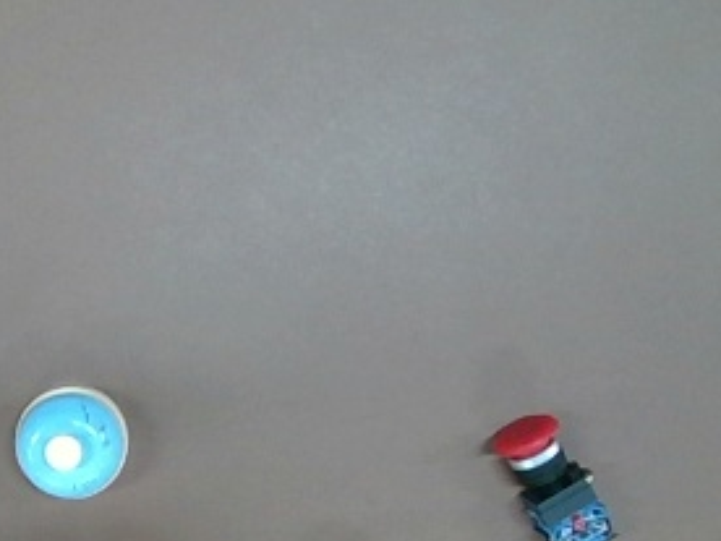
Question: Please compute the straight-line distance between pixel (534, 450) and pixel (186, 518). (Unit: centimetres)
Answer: 19.8 cm.

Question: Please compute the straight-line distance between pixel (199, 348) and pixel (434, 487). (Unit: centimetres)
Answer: 15.9 cm.

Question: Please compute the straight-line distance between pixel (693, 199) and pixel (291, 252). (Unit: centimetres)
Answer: 22.8 cm.

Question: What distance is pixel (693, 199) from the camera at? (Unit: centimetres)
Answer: 61.4 cm.

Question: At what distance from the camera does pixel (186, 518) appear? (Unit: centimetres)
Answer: 56.9 cm.

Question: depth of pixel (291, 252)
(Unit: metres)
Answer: 0.577 m.

